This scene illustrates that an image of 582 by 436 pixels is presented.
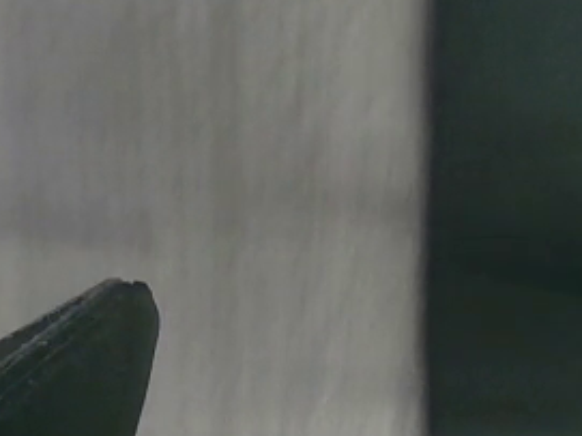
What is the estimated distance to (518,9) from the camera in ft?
0.452

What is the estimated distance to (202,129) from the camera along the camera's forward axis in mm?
156

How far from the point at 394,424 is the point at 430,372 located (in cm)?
1.6

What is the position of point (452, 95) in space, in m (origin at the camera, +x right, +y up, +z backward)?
(0.029, 0.022, -0.146)

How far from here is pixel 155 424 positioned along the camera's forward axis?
0.190 m

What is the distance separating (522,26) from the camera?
5.48 inches

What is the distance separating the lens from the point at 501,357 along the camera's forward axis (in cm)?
17.2

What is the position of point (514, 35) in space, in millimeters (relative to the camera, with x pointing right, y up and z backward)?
(38, 31, -140)

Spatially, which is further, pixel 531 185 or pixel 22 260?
pixel 22 260

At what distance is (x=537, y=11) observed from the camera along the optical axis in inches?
5.41

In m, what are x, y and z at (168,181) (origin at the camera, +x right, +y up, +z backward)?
(-0.022, 0.007, -0.162)

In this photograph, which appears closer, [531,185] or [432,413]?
[531,185]

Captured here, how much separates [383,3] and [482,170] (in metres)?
0.036

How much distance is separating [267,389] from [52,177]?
0.062m

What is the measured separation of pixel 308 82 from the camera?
5.87 inches

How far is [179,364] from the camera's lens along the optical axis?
0.595 feet

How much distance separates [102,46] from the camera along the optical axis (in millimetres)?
151

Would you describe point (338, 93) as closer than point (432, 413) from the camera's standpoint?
Yes

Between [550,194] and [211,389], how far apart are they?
0.083 m

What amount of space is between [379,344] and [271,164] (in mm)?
45

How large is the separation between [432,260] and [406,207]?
0.013 m
